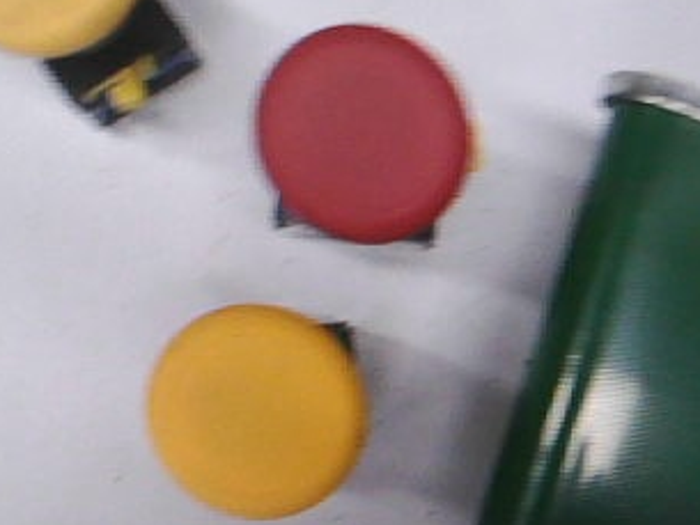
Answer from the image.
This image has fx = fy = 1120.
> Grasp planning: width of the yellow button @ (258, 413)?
3.8 cm
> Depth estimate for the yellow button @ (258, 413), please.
19.4 cm
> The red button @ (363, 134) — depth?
19.4 cm
